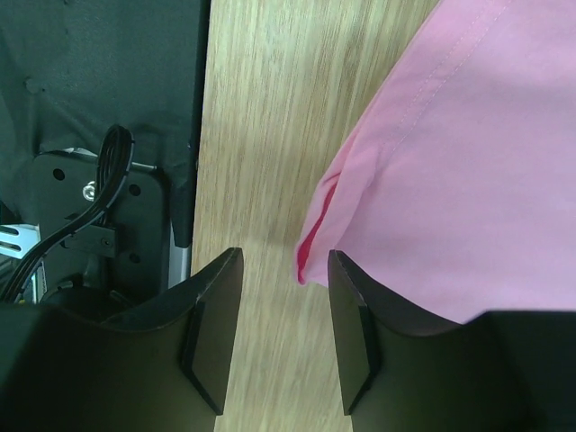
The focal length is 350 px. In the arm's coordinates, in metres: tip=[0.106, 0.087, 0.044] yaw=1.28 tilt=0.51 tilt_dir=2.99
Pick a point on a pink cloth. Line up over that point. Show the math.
Pink cloth: at (446, 193)
Going straight down, the gripper lands at: (290, 223)
Offset right in the image ≈ 0.077 m
Offset up in the image ≈ 0.020 m
Image right, in the arm's axes = (cos(yaw), sin(yaw)) = (cos(1.28), sin(1.28)) = (0.287, 0.958)
Image up, in the arm's axes = (-sin(yaw), cos(yaw)) = (-0.958, 0.287)
Move = offset right × image right + offset up × image up = 0.077 × (0.287, 0.958) + 0.020 × (-0.958, 0.287) = (0.003, 0.080) m
Goal = tip + move = (0.106, 0.087) + (0.003, 0.080) = (0.109, 0.167) m
Distance to move = √(0.003² + 0.080²) = 0.080 m
Already lined up (within 0.02 m)? 0.080 ≥ 0.02, so no
